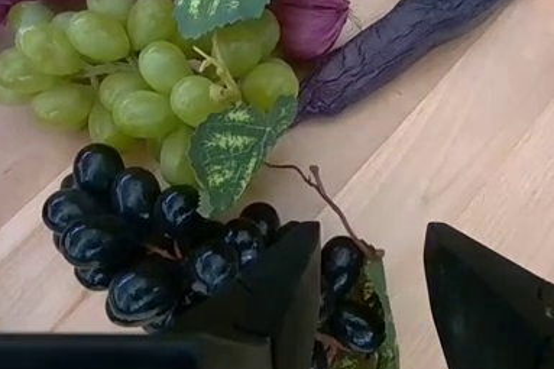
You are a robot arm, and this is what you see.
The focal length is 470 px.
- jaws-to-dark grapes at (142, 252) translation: left 8.0 cm; down 3.5 cm; forward 5.9 cm
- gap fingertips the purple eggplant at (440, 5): 16.2 cm
